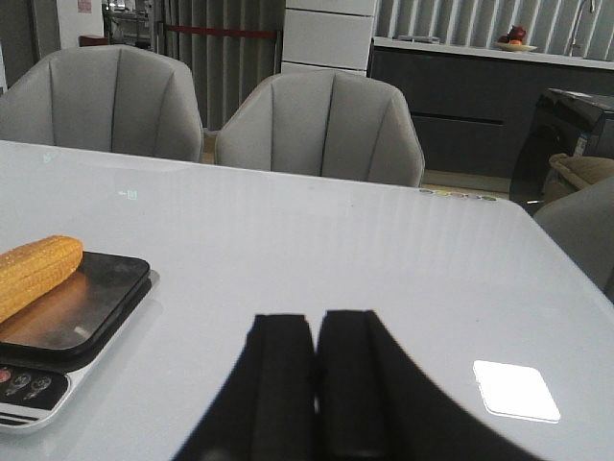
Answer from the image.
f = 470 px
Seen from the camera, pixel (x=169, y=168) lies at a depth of 86.3 centimeters.
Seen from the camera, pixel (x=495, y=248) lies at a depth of 66.5 centimeters.
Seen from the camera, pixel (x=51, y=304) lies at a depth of 38.1 centimeters.
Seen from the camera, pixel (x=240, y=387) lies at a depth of 8.0 centimeters.
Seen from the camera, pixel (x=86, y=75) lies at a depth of 116.9 centimeters.
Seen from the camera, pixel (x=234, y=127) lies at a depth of 110.4 centimeters.
